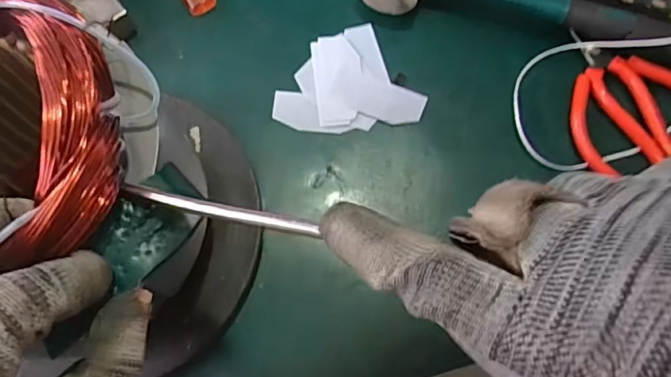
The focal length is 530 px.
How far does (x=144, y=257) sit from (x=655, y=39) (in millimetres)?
355

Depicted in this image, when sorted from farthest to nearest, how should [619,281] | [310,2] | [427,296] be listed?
1. [310,2]
2. [427,296]
3. [619,281]

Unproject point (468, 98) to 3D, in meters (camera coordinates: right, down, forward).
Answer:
(0.095, -0.065, 0.385)

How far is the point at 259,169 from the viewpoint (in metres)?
0.372

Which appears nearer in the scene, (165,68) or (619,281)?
(619,281)

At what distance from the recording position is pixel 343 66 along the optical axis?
1.277 ft

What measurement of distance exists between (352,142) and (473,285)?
0.243 metres

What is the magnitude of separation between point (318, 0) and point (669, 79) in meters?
0.255

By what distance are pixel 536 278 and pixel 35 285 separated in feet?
0.463

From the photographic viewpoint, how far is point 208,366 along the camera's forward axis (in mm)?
325

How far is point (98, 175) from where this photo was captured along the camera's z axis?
19.4 cm

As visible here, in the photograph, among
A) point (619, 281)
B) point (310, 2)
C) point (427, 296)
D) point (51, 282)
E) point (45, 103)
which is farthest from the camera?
point (310, 2)

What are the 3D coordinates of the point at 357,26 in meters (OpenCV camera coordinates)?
(0.017, -0.124, 0.403)

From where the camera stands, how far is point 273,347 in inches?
13.41

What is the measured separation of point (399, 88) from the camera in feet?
1.263

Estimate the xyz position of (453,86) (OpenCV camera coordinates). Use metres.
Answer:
(0.085, -0.075, 0.389)

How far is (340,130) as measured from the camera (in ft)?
1.235

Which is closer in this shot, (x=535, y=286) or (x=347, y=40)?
(x=535, y=286)

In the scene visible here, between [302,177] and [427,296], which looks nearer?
[427,296]

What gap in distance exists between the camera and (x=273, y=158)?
1.226 feet

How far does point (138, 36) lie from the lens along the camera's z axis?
0.394m

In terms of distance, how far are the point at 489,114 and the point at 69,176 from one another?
28.5 cm

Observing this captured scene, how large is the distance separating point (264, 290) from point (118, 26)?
0.227m
